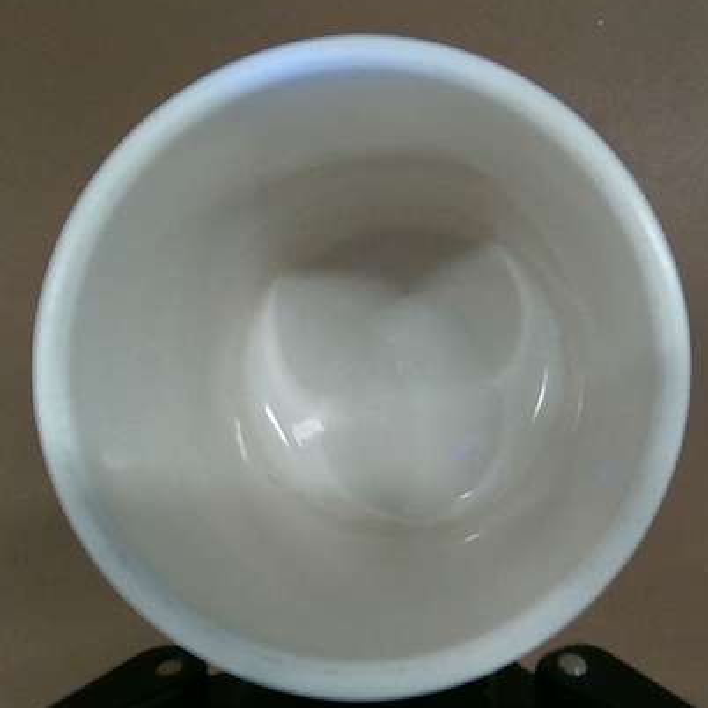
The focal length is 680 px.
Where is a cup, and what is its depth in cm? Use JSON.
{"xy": [363, 356], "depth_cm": 17.2}
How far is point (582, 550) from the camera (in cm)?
10.2
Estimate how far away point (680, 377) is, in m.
0.10
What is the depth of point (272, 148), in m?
0.12
